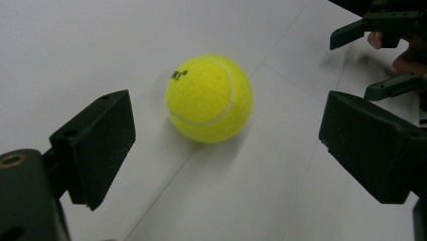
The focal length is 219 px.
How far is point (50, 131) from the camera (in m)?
0.164
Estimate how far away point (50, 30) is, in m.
0.214
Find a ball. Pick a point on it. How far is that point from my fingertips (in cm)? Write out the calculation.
Where the fingertips would meet: at (223, 111), depth ≈ 10.8 cm
Ball: at (209, 99), depth ≈ 13.9 cm
Ahead = object depth - fingertip depth = 13.9 - 10.8 = 3.1 cm
Right of the fingertips ≈ -0.7 cm
Down from the fingertips ≈ -0.9 cm
Total distance = √(ahead² + right² + down²) = √(3.1² + (-0.7)² + (-0.9)²) = 3.3 cm
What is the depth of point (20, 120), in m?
0.163
